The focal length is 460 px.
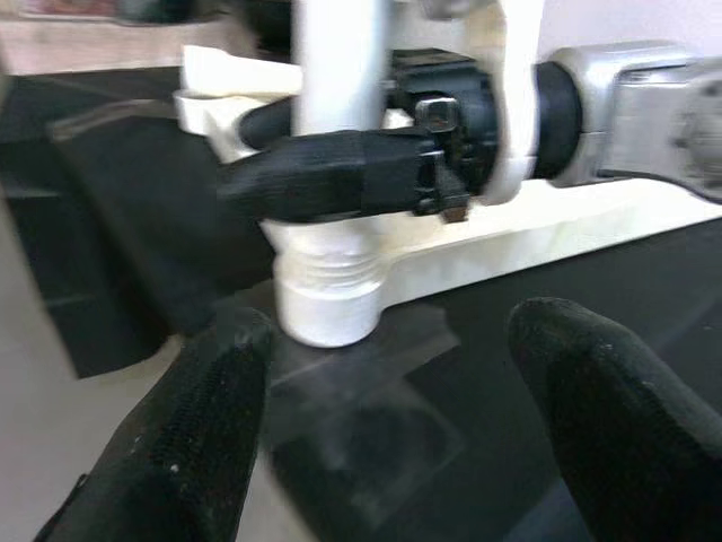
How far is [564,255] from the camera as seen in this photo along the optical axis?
34.2 cm

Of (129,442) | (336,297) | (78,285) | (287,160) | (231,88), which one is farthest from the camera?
(78,285)

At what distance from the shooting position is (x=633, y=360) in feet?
0.228

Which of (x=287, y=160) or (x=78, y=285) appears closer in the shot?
(x=287, y=160)

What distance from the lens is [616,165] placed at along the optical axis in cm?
18.7

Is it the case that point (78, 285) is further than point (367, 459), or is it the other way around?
point (78, 285)

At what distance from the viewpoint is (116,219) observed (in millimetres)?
356

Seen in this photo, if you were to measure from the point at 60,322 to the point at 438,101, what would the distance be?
96.0cm

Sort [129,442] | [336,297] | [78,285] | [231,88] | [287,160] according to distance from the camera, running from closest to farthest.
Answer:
[129,442], [287,160], [336,297], [231,88], [78,285]

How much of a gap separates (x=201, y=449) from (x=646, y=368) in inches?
2.59

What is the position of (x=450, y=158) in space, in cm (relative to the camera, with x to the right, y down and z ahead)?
(3.2, -4.2, 17.3)

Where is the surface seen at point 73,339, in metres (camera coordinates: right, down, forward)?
(-0.576, 0.138, 0.904)

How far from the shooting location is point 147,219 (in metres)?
0.355

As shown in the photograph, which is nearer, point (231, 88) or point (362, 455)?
point (362, 455)

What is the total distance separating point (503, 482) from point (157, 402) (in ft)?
0.563

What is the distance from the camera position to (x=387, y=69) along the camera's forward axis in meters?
0.183

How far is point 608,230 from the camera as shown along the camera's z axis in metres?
0.352

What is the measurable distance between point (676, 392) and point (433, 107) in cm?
12.6

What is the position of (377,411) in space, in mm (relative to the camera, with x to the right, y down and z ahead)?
(6, 68, 222)

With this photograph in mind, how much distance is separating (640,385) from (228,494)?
2.44 inches

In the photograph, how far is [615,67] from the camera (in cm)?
17.3

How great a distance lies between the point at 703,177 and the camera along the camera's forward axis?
0.171 metres

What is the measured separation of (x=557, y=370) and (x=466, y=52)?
0.144 m
